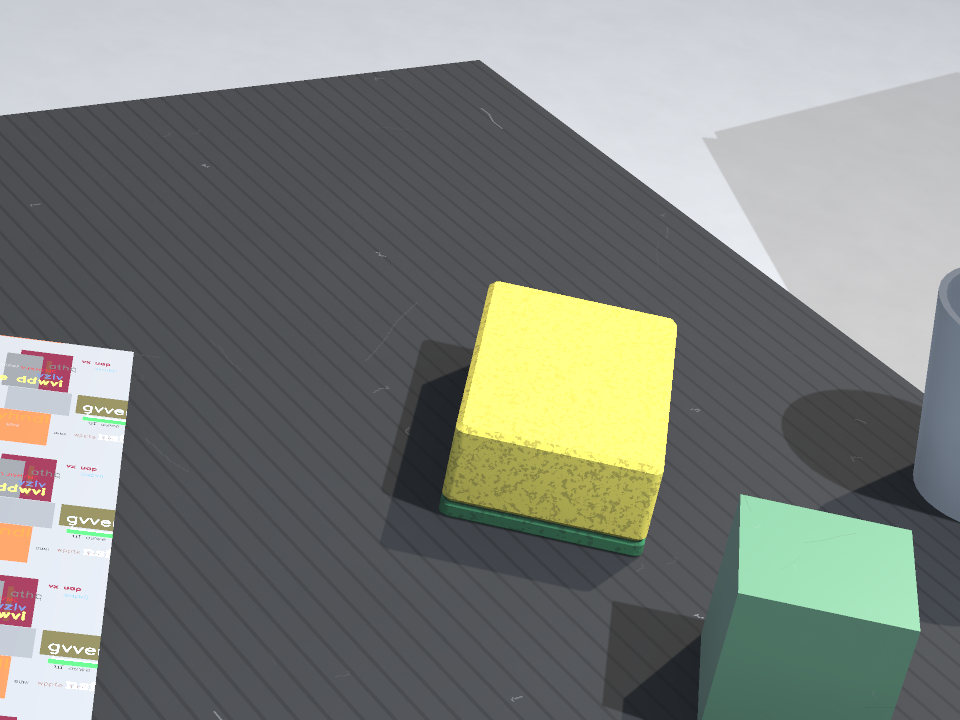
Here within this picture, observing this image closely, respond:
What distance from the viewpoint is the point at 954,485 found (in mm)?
944

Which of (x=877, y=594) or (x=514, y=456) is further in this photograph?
(x=514, y=456)

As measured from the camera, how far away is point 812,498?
0.946 meters

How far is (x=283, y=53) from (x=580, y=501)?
2.184 metres

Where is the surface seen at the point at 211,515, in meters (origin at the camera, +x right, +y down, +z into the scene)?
(-0.091, 0.053, 0.865)

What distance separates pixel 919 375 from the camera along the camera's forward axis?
8.552 ft

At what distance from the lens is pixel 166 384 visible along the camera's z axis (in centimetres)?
93.2

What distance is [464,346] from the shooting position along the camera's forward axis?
99.6 cm

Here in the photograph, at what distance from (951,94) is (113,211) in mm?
2385

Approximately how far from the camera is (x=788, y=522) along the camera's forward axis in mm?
820

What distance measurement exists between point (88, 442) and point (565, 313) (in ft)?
0.630

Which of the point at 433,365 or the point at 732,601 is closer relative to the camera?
the point at 732,601

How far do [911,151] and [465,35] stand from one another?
22.34 inches

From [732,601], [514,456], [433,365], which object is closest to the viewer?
[732,601]

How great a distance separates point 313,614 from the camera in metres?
0.827

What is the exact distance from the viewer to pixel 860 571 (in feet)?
2.632

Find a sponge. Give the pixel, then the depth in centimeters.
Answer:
(563, 420), 88.8 centimeters

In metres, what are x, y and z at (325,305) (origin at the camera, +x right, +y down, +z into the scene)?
(-0.061, -0.022, 1.004)
